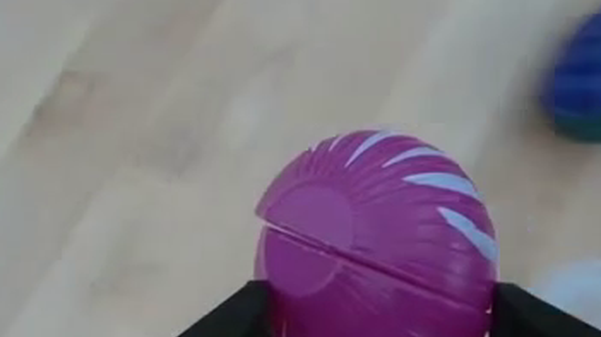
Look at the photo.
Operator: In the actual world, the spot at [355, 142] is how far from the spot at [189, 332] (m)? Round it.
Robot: approx 0.05 meters
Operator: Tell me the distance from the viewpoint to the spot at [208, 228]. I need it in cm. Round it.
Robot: That's 25 centimeters.
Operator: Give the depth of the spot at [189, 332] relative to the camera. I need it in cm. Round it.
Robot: Estimated at 8 centimeters.
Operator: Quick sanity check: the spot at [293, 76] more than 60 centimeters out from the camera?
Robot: No.
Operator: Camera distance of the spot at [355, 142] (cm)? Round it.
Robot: I'd say 11 centimeters.
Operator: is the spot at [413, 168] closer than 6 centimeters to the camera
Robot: No.
